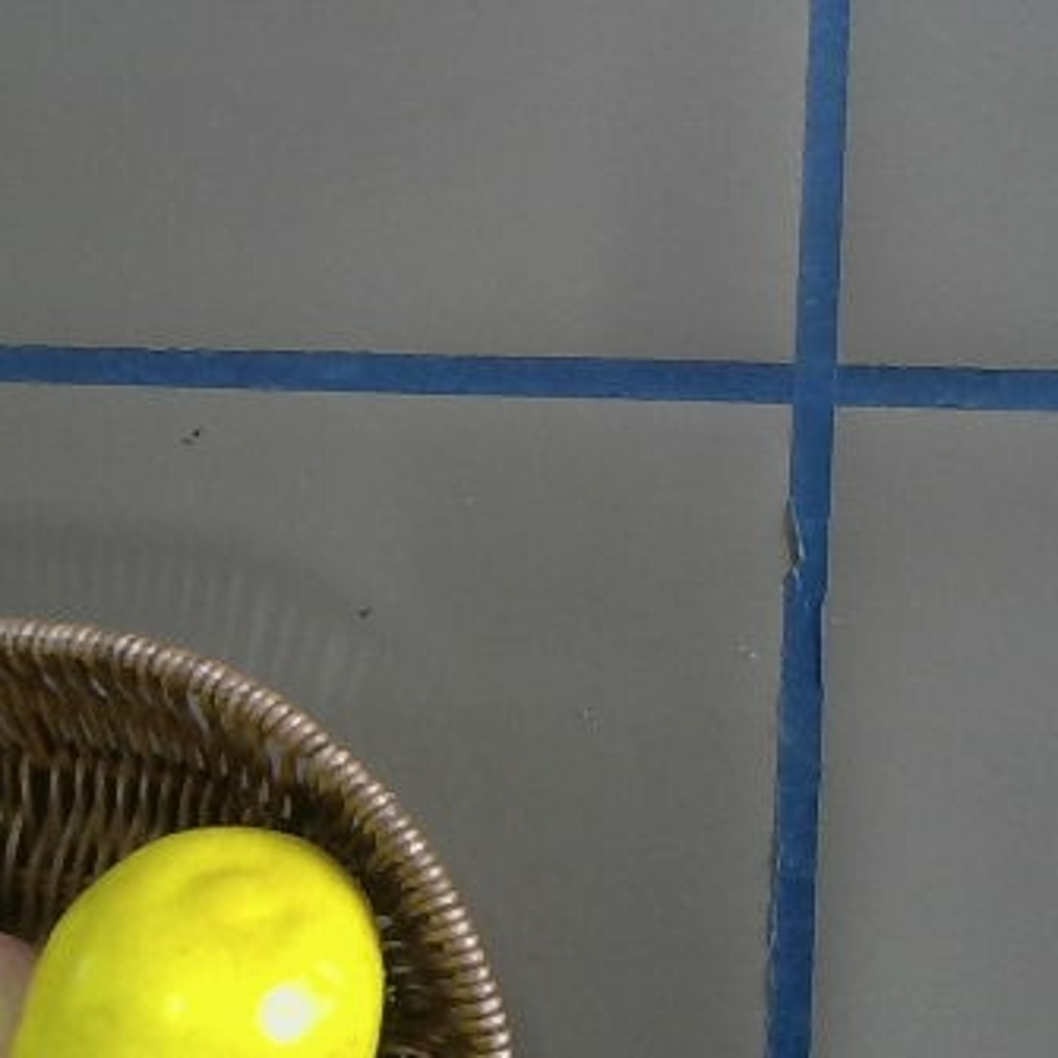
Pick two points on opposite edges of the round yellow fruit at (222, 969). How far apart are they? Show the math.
Actual span ≈ 6.7 cm
Endpoints: (36, 969), (380, 969)
Apparent span = 380 - 36 = 344 px
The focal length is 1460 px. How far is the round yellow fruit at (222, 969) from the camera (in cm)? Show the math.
Distance from the camera = focal length · actual span / apparent span = 1460 · 6.7 / 344 = 28.4 cm
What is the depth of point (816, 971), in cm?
33.8
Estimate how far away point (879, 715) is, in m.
0.343
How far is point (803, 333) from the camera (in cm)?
35.6
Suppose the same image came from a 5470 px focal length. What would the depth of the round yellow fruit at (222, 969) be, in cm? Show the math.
Distance from the camera = focal length · actual span / apparent span = 5470 · 6.7 / 344 = 106.5 cm
